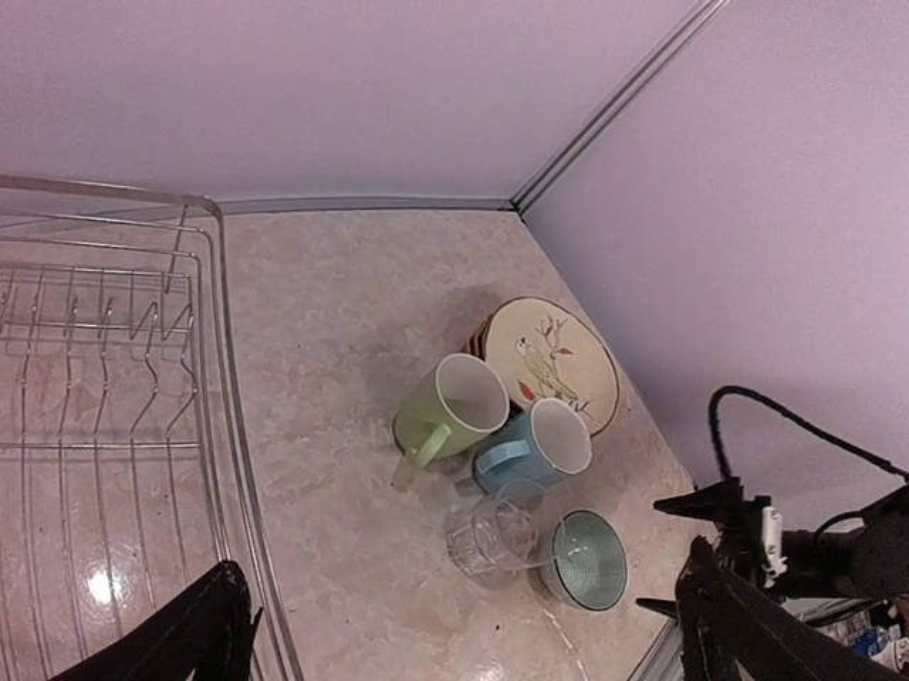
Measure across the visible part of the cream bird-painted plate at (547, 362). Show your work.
Actual span ≈ 19.7 cm
Edge pixels: (494, 313), (611, 419)
Span in the image = √((611 − 494)² + (419 − 313)²) = 158 px
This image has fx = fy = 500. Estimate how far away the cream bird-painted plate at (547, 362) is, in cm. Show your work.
Distance from the camera = focal length × actual span / span in the image = 500 × 19.7 / 158 = 62.3 cm
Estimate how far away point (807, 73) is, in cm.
57.7
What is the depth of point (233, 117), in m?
0.454
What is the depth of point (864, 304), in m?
0.593
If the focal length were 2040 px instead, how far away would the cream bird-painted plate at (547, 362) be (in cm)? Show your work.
Distance from the camera = focal length × actual span / span in the image = 2040 × 19.7 / 158 = 254.4 cm
